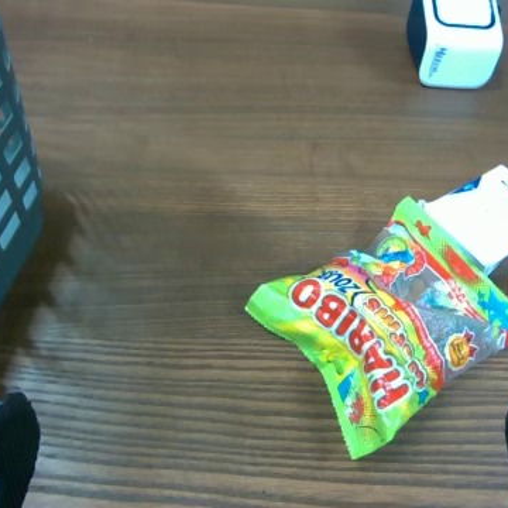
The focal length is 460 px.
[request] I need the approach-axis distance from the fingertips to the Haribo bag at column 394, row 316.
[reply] 17.8cm.
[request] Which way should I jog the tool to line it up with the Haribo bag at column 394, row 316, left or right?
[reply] Right.
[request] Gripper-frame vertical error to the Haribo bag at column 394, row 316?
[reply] Down: 9.4cm.
